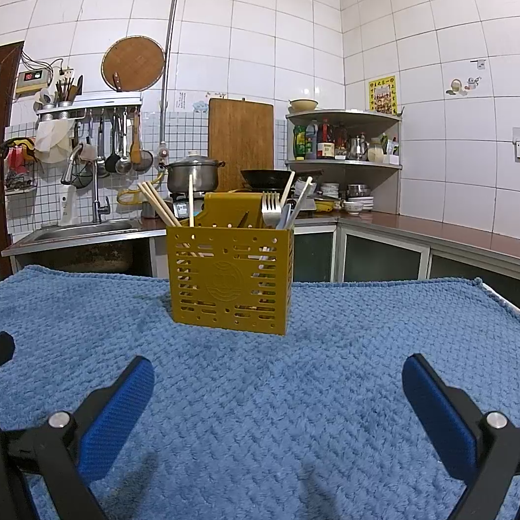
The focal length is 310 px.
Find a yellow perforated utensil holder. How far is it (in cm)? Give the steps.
Location: (230, 279)
Opposite edges: (169, 278), (291, 282)
Span in pixels = √((291 - 169)² + (282 - 278)²) = 122 px
True span ≈ 15.5 cm
Distance from the camera = focal length · true span / span in pixels = 310 · 15.5 / 122 = 39.4 cm
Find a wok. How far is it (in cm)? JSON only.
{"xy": [266, 176], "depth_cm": 148.1}
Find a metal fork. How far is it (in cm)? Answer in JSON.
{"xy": [271, 208], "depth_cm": 39.1}
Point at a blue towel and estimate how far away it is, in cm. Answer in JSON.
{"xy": [276, 378], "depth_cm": 28.5}
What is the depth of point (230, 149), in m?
1.713
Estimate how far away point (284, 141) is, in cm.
189.7
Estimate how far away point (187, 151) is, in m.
1.608
